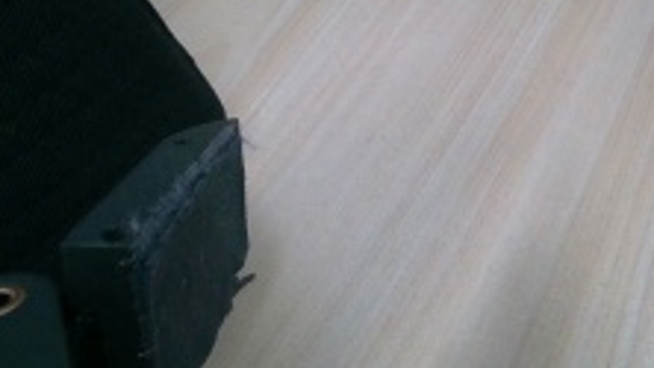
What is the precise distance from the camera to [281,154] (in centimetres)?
20.0

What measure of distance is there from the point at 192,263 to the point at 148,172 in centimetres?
1.3

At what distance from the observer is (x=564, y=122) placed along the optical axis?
0.191 m

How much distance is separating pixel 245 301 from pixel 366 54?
9.2 centimetres

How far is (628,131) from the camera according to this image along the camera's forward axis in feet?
0.610

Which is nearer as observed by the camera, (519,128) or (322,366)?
(322,366)

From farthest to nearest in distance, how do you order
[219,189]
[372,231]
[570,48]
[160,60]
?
[570,48] > [372,231] > [160,60] > [219,189]

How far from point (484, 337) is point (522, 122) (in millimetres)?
69

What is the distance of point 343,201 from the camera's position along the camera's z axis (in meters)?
0.188

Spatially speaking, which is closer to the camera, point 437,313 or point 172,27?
point 437,313

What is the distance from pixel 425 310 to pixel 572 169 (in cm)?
6.1

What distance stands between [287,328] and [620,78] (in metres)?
0.130

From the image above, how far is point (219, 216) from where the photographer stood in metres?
0.093

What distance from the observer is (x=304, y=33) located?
22.5 cm

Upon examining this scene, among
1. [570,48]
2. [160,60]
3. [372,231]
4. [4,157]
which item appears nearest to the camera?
[4,157]

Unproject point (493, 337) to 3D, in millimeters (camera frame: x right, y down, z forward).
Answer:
(42, 38, 161)

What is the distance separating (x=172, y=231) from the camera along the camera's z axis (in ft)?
0.252

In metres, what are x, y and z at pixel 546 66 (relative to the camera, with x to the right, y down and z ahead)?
(0.073, -0.039, 0.203)

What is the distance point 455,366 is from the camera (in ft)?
0.521

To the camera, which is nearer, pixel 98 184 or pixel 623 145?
pixel 98 184

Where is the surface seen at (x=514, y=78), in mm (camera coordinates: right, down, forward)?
(62, -35, 203)

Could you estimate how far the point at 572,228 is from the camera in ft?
0.566

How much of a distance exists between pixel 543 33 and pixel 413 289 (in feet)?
0.340
